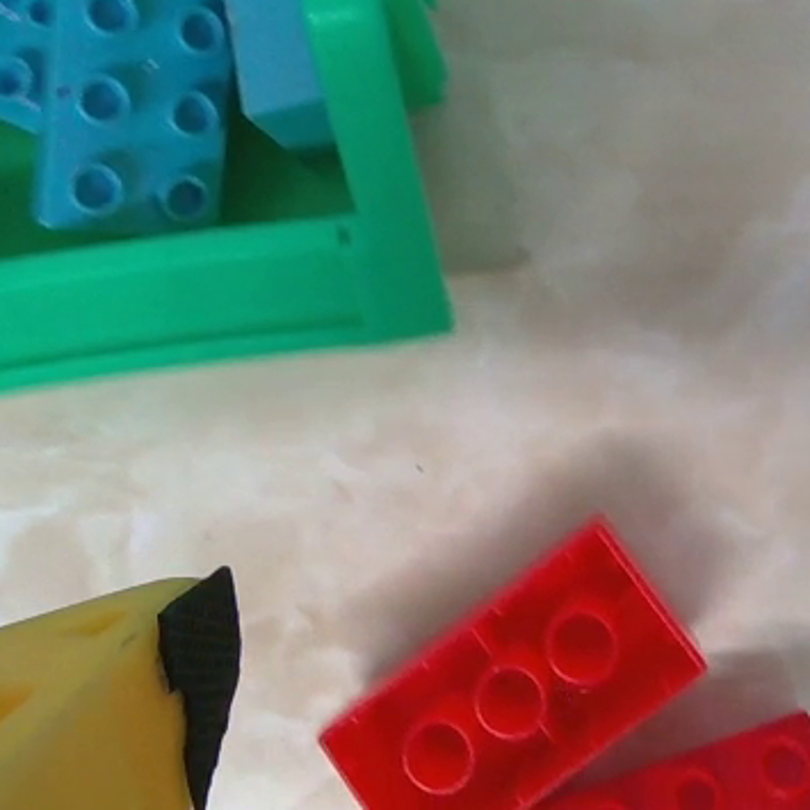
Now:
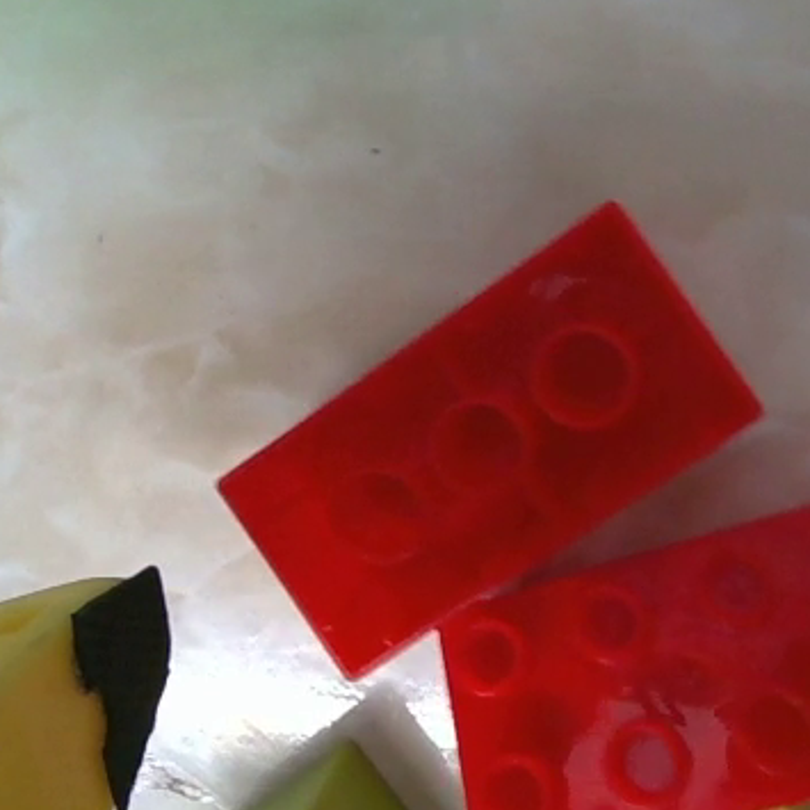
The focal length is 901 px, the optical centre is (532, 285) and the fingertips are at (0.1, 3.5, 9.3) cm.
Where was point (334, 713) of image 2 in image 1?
out of view
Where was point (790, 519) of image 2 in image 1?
[732, 742]
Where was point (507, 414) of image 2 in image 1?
[529, 675]
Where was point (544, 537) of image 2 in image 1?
[556, 767]
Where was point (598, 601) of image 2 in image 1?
out of view
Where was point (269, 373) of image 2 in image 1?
[339, 637]
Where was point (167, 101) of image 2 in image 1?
[264, 434]
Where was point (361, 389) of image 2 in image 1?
[425, 661]
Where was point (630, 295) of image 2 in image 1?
[612, 586]
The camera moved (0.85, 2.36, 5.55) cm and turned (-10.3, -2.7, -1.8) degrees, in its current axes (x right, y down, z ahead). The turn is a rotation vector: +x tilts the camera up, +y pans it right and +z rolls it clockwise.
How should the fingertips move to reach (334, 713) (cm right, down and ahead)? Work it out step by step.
In image 1: out of view, so can't triangulate
Estimated depth ≈ 14.1 cm
Right of the camera = (x - centre x) · depth / focal length = (334 - 532) · 14.1 / 901 = -3.1 cm
Down from the camera = (y - centre y) · depth / focal length = (713 - 285) · 14.1 / 901 = 6.7 cm
From the fingertips = (right, down, depth) - fingertips = (-3.1, 6.7, 14.1) - (0.1, 3.5, 9.3) = (-3.2, 3.2, 4.8) cm
Between the fingers? no
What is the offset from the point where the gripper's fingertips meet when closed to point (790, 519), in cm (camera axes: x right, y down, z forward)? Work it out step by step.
In image 1: (732, 742)
Lens distortion: too large to triangulate
Estimated depth ≈ 11.4 cm
Right of the camera = (x - centre x) · depth / focal length = (790 - 532) · 11.4 / 901 = 3.3 cm
Down from the camera = (y - centre y) · depth / focal length = (519 - 285) · 11.4 / 901 = 3.0 cm
From the fingertips = (right, down, depth) - fingertips = (3.3, 3.0, 11.4) - (0.1, 3.5, 9.3) = (3.2, -0.5, 2.1) cm
Between the fingers? no
